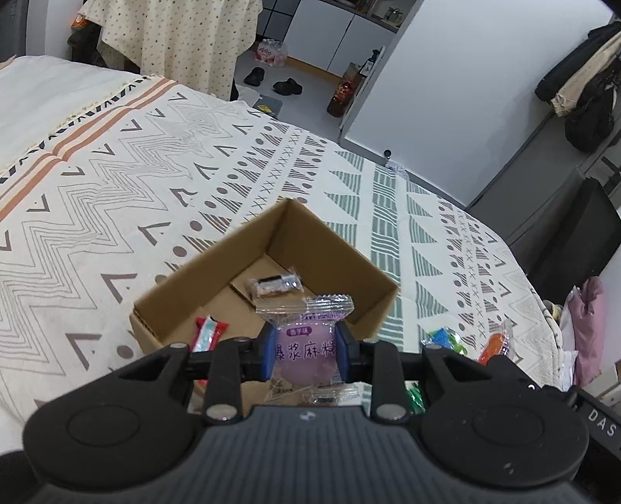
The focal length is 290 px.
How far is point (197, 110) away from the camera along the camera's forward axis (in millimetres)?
528

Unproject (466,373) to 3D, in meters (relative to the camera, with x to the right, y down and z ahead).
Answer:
(0.052, 0.037, 0.078)

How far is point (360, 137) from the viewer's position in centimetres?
150.4

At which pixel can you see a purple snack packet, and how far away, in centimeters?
(307, 345), 13.0 centimeters

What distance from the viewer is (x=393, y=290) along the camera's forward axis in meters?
0.280

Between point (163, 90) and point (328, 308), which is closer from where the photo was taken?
point (328, 308)

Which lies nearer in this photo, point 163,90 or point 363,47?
point 163,90

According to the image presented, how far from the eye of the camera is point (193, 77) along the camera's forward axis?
0.677 m

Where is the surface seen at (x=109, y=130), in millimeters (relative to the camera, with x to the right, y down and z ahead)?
(-366, -238, 405)

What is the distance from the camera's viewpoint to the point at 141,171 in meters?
0.378

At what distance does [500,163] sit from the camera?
1.359m

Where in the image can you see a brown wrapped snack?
(276,286)

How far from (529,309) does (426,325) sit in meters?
0.342

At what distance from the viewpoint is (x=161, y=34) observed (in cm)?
51.0

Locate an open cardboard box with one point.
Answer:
[217,256]

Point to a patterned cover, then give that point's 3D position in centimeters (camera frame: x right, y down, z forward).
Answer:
(117, 186), at (-27.4, -10.4, 34.3)

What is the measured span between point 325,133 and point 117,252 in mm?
1556

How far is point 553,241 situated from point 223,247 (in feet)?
2.859

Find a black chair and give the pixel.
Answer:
[575, 233]

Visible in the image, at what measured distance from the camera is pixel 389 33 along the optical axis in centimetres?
182.3

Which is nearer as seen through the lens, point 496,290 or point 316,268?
point 316,268

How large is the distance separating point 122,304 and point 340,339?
24.9 centimetres
